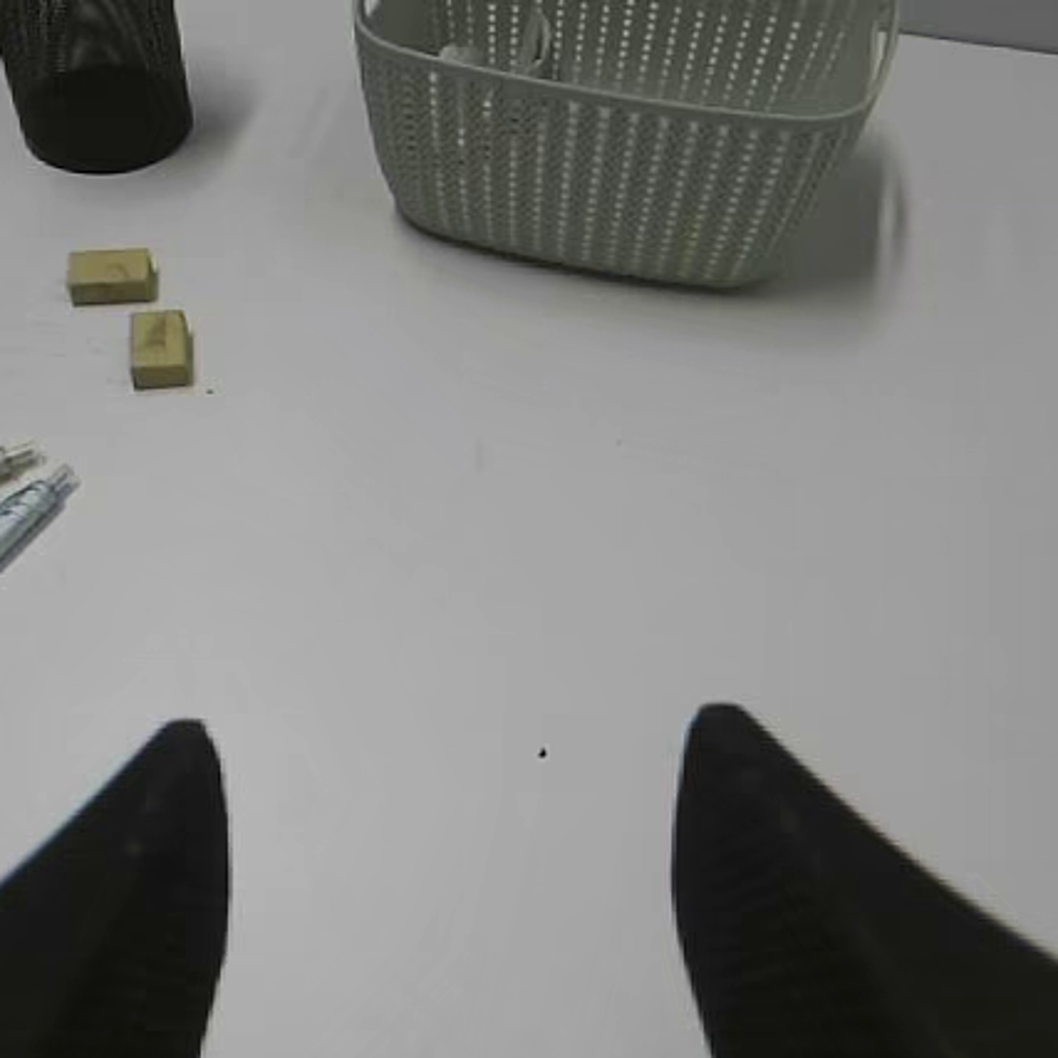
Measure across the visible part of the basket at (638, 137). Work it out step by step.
Real size ≈ 18.4 cm
Edge pixels: (377, 143), (853, 143)
Size in the image = 853 - 377 = 476 px
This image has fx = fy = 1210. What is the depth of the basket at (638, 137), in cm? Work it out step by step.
Depth = focal length × real size / size in the image = 1210 × 18.4 / 476 = 46.8 cm
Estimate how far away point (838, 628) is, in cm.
40.5
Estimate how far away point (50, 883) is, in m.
0.086
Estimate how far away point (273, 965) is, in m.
0.333
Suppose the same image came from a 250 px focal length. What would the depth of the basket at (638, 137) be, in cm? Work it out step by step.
Depth = focal length × real size / size in the image = 250 × 18.4 / 476 = 9.7 cm
